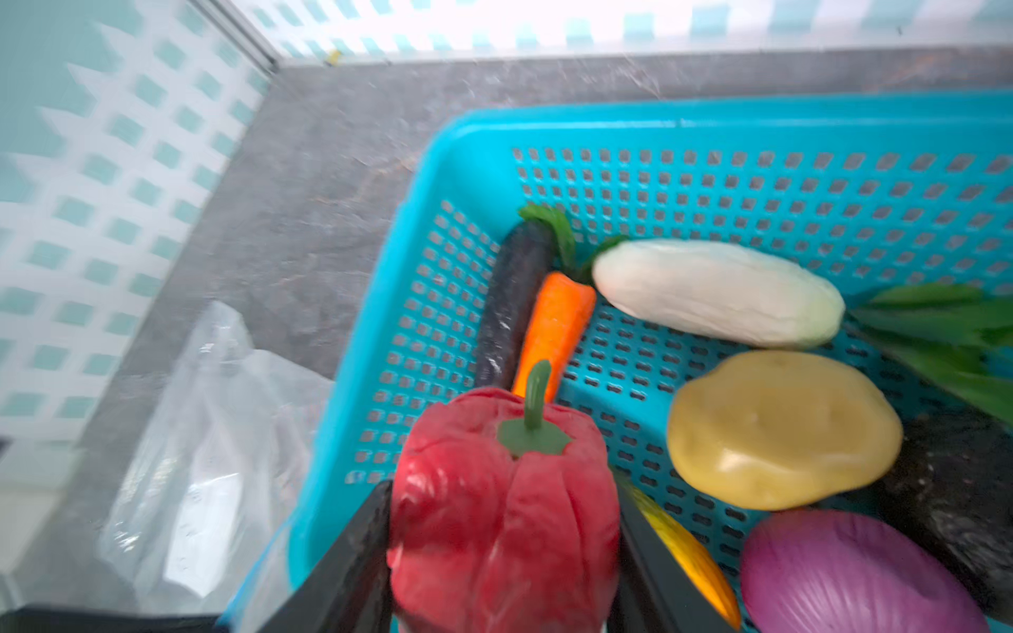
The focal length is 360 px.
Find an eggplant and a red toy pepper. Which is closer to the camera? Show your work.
Eggplant: at (525, 256), depth: about 25.3 cm
Red toy pepper: at (504, 526), depth: about 7.2 cm
Depths: 7.2 < 25.3
Closer to the camera: red toy pepper
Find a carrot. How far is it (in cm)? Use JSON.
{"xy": [564, 304], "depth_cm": 23.5}
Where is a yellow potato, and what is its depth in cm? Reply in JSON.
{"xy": [786, 431], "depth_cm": 16.2}
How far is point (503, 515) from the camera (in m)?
0.07
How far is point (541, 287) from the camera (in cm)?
25.3
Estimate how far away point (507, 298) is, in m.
0.25
